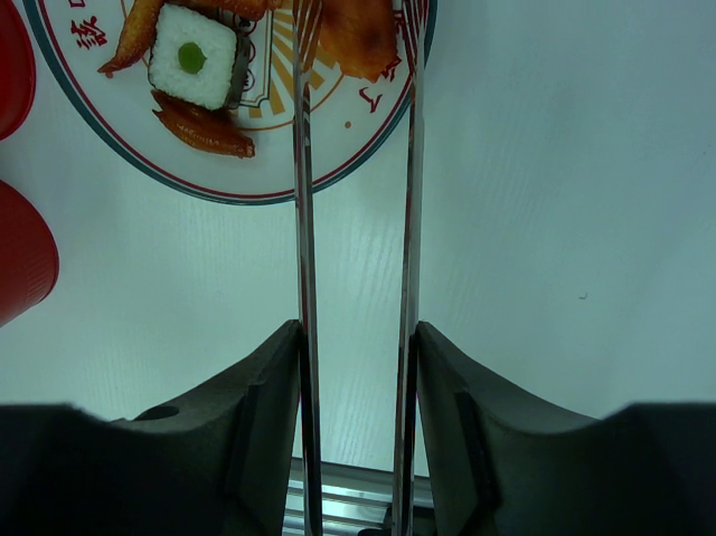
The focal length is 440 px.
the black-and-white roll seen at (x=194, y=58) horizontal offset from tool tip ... Left: 8.0 cm.
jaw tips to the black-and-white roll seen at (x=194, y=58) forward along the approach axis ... 13.7 cm.
